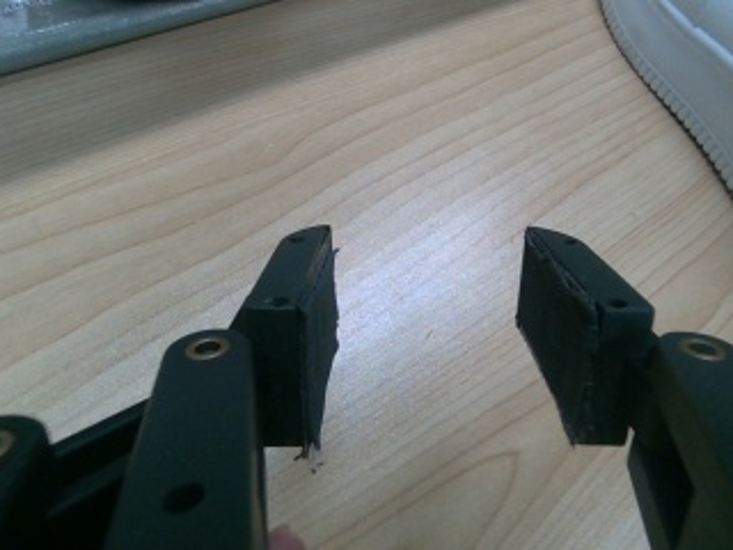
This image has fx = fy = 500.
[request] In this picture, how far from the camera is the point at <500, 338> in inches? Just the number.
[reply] 6.1
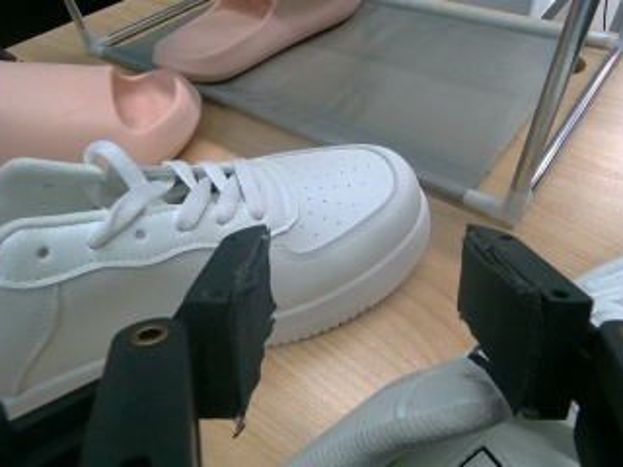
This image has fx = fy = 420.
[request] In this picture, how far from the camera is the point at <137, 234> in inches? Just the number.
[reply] 6.4
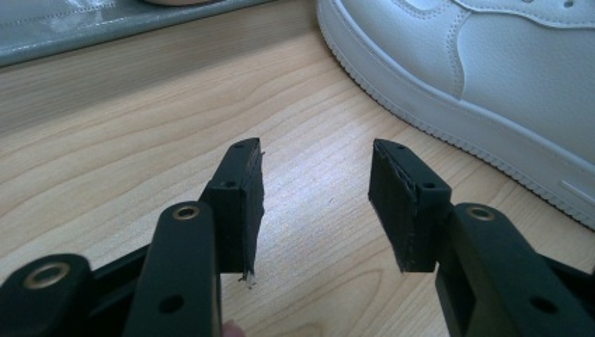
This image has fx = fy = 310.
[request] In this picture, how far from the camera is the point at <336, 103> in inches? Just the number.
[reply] 7.8
